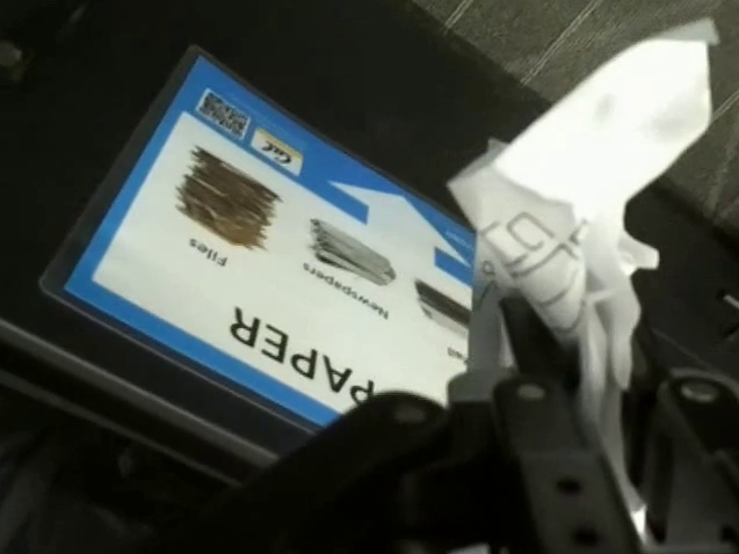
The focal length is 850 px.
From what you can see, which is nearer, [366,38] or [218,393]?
[218,393]

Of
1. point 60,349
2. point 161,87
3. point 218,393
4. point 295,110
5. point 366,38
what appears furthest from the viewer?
point 366,38

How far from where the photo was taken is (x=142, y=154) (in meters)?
0.37

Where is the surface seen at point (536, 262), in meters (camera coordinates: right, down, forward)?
(0.030, -0.003, 0.153)

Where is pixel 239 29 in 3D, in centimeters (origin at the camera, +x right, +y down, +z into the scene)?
(-8.1, -15.6, 53.2)

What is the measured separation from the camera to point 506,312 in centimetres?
15.9

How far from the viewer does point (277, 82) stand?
0.51 meters

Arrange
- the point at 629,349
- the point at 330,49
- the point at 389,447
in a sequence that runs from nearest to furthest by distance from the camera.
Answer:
the point at 389,447 → the point at 629,349 → the point at 330,49

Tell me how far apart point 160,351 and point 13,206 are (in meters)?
0.07

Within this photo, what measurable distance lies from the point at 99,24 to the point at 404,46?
13.27 inches

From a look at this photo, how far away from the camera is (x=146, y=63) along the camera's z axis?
16.94 inches

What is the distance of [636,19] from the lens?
0.88 m

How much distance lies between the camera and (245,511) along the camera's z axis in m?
0.10

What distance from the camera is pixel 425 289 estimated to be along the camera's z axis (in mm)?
443

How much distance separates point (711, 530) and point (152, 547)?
73mm

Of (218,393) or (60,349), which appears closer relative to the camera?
(60,349)

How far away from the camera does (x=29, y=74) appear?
14.33 inches

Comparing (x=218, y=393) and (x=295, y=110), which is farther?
(x=295, y=110)

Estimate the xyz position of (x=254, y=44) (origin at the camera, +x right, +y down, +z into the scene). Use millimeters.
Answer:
(-71, -145, 528)

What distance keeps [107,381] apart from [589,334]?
185 mm

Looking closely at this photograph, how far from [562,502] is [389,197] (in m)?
0.41

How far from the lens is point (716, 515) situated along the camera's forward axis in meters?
0.11

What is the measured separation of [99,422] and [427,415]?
201mm
